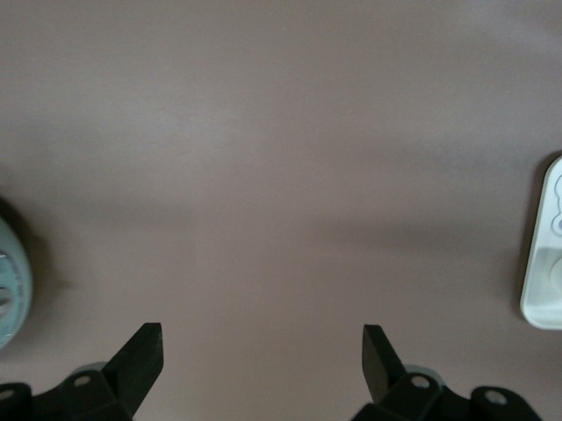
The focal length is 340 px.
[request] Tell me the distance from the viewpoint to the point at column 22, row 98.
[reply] 40.9cm
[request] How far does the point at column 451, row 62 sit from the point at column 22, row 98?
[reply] 50.7cm
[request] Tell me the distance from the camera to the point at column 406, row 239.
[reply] 42.3cm
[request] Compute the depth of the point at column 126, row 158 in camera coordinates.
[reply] 41.8cm
